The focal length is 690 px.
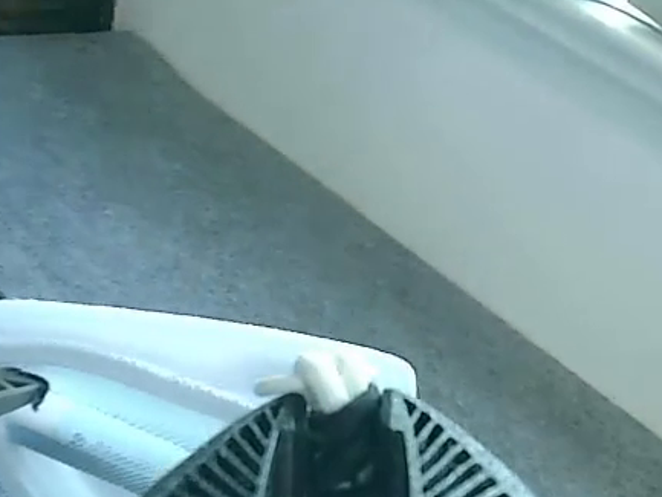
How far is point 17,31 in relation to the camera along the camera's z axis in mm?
832

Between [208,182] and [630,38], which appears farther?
[208,182]

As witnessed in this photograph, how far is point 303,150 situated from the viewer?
738 millimetres

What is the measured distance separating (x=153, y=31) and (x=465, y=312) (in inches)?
19.80

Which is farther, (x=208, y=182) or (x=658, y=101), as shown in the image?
(x=208, y=182)

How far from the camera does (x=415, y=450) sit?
4.29 inches

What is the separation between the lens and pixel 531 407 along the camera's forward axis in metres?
0.581

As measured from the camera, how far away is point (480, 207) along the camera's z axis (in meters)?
0.627

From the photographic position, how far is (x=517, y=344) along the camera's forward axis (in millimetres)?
647

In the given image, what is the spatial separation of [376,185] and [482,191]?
4.54 inches

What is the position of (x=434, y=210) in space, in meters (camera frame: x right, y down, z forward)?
(0.100, -0.037, 0.658)

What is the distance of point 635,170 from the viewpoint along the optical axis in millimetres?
549

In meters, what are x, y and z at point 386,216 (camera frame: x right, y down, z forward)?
(0.056, -0.032, 0.695)

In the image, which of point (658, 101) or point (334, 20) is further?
point (334, 20)

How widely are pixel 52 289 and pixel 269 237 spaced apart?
20.5cm

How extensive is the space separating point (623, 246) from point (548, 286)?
0.250 ft

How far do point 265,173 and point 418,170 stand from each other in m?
0.177

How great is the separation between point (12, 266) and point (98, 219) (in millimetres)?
93

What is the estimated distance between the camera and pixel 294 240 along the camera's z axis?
66.8 centimetres

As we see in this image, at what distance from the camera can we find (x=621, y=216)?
1.856ft

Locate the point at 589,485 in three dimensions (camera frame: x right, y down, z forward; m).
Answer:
(0.205, 0.188, 0.527)
